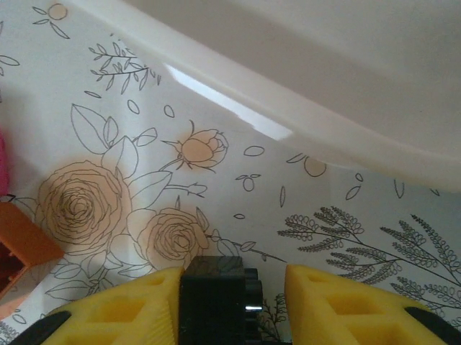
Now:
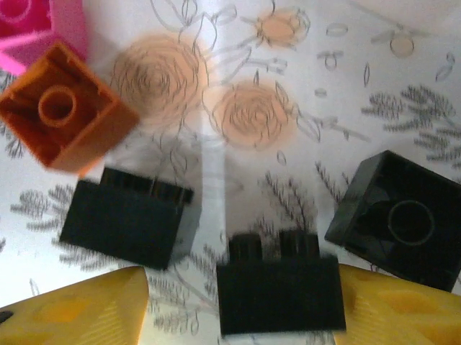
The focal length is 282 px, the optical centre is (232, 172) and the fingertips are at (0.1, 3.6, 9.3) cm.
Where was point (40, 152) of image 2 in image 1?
out of view
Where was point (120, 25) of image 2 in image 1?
[42, 148]
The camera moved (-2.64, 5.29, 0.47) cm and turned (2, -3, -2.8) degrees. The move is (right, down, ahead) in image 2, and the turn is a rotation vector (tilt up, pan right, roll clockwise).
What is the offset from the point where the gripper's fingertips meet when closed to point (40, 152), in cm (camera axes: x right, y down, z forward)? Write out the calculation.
Match in image 1: out of view, so can't triangulate
Depth ≈ 9.0 cm
Right of the camera = (x − centre x) × depth / focal length = (40 − 232) × 9.0 / 282 = -6.1 cm
Down from the camera = (y − centre y) × depth / focal length = (152 − 172) × 9.0 / 282 = -0.6 cm
Offset = (right, down, depth) − fingertips = (-6.1, -0.6, 9.0) − (0.1, 3.6, 9.3) = (-6.2, -4.2, -0.3) cm
Between the fingers? no
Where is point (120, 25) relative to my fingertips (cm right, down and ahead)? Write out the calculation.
Match in image 1: (42, 148)
Lens distortion: small
With the camera's turn undone = (42, 148) rotated by (-2, 3, 2.8) degrees = (64, 150)
Disparity in y = 150 − 25 = 125 px
Pixels from centre = 150 − 172 = -22 px
Depth = (focal length × move down − pixels from centre × move ahead) / disparity = (282 × 5.29 − (-22) × 0.47) / 125 = (1491.78 − (-10.34)) / 125 = 1502.12 / 125 = 12.0 cm
Right of the camera = (x − centre x) × depth / focal length = (120 − 232) × 12.0 / 282 = -4.8 cm
Down from the camera = (y − centre y) × depth / focal length = (25 − 172) × 12.0 / 282 = -6.3 cm
Offset = (right, down, depth) − fingertips = (-4.8, -6.3, 12.0) − (0.1, 3.6, 9.3) = (-4.9, -9.9, 2.7) cm
Between the fingers? no
